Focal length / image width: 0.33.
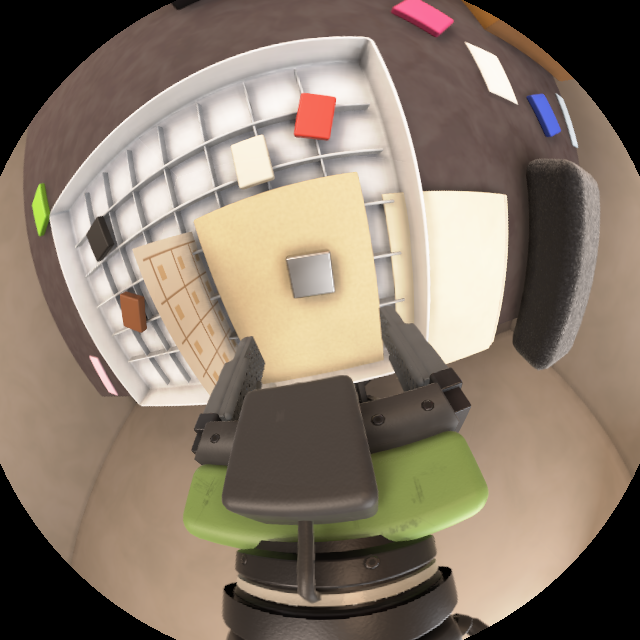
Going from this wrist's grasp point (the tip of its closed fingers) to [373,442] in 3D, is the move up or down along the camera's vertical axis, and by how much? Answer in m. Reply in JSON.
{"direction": "down", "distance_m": 0.024}

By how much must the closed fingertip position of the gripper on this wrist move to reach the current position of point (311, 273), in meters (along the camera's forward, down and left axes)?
(0.070, -0.064, 0.008)

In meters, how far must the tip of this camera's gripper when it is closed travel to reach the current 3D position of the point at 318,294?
0.093

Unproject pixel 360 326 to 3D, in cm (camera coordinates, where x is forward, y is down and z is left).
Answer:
(28.4, 0.9, -5.5)

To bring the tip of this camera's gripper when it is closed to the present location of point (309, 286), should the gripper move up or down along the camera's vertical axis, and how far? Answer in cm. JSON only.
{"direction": "up", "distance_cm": 5.1}

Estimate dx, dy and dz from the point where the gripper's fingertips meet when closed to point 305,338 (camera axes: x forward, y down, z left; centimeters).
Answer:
(13.1, 1.2, 1.9)

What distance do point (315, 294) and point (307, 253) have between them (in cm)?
4.8

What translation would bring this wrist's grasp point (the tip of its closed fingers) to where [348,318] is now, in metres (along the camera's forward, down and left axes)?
(0.120, -0.015, -0.039)

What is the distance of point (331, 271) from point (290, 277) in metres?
0.046

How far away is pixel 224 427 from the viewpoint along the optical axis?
70 mm

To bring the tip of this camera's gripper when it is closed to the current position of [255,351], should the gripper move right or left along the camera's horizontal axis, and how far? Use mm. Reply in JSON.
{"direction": "left", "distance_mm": 46}

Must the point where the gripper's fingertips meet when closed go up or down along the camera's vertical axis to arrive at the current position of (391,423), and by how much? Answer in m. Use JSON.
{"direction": "down", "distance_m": 0.020}

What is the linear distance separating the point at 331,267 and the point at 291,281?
4.7cm

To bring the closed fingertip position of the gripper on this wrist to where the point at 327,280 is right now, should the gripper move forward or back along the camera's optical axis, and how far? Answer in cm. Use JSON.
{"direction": "forward", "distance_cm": 7.5}

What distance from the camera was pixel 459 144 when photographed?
0.600ft

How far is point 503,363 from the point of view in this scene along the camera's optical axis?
3.395 ft

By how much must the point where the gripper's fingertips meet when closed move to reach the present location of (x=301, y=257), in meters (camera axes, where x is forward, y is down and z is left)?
(0.061, -0.080, 0.019)

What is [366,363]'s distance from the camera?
0.317m

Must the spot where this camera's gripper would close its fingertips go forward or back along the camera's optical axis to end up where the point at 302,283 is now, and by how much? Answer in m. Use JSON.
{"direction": "forward", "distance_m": 0.075}

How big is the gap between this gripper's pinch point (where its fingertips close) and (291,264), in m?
0.101
